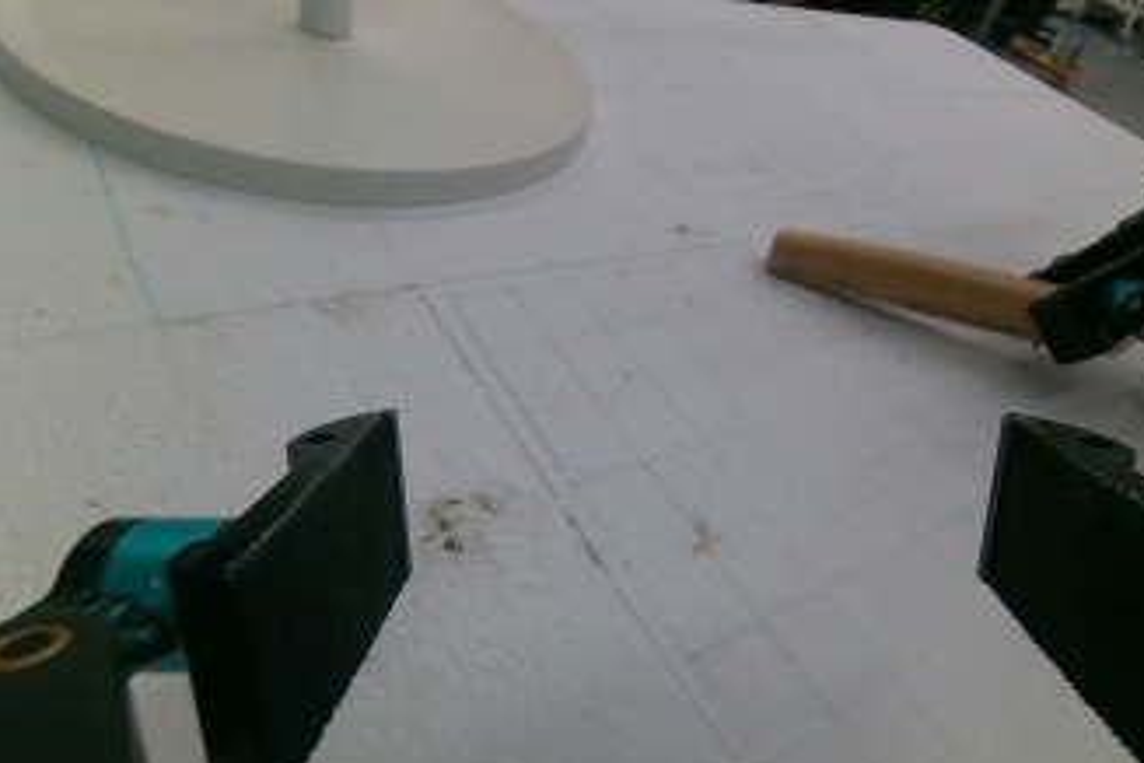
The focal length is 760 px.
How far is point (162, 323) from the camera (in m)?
0.181
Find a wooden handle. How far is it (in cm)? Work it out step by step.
Position in the image: (974, 295)
Edges: (774, 247), (1026, 308)
Apparent size = √((1026 − 774)² + (308 − 247)²) = 259 px
Physical size ≈ 8.8 cm
Depth = focal length × physical size / apparent size = 760 × 8.8 / 259 = 25.8 cm
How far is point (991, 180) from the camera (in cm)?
42.4
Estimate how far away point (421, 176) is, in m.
0.242
